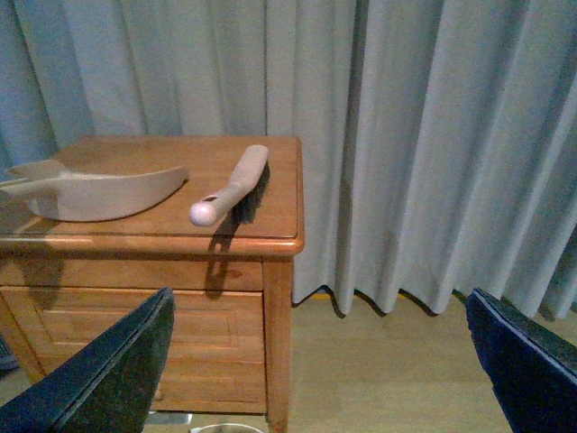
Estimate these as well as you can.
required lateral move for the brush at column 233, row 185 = Left.
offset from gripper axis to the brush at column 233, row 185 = Left: 2.8 in and down: 4.0 in.
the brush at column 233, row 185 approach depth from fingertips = 11.8 in.
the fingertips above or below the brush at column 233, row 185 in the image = Below.
